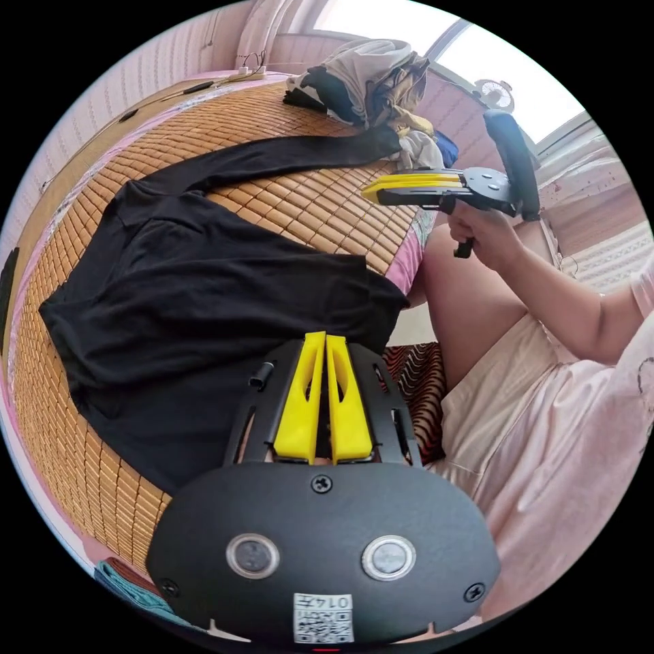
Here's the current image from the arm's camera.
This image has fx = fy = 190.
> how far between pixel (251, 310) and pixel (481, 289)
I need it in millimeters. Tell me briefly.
My estimate is 338 millimeters.
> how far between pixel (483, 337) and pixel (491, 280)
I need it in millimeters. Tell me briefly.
My estimate is 101 millimeters.
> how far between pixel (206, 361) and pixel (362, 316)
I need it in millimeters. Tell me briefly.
My estimate is 194 millimeters.
